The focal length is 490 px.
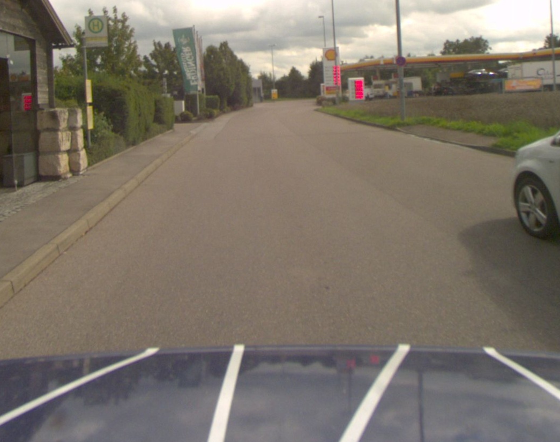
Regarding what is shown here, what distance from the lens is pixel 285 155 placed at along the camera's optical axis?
13.6 metres

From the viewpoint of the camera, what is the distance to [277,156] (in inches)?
528

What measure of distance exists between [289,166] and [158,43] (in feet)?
114

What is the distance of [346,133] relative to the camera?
2040cm

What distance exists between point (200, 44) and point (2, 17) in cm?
3023

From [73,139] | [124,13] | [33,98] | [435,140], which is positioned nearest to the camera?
[33,98]

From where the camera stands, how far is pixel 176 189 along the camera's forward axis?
896 centimetres

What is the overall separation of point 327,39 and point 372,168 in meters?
59.9

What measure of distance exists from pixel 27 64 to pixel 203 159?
534 cm

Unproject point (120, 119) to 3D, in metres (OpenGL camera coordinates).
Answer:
(-4.21, 2.61, -12.28)

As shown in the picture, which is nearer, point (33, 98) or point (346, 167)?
point (33, 98)

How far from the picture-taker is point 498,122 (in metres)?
15.3

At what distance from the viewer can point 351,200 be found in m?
8.03

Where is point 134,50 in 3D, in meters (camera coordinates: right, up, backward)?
(-10.20, 11.65, -31.66)

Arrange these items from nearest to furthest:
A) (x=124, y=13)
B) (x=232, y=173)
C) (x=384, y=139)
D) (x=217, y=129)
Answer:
(x=232, y=173) < (x=384, y=139) < (x=217, y=129) < (x=124, y=13)

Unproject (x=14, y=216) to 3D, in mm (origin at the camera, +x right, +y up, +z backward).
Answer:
(-3678, 57, -6639)

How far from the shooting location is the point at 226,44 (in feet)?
154

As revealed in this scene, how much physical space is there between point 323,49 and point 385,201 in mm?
54701

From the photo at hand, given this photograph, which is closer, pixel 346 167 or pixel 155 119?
pixel 346 167

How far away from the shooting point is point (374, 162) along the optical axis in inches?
466

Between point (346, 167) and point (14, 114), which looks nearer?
point (14, 114)

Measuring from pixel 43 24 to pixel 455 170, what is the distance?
28.5 ft

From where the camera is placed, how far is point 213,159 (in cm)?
1293
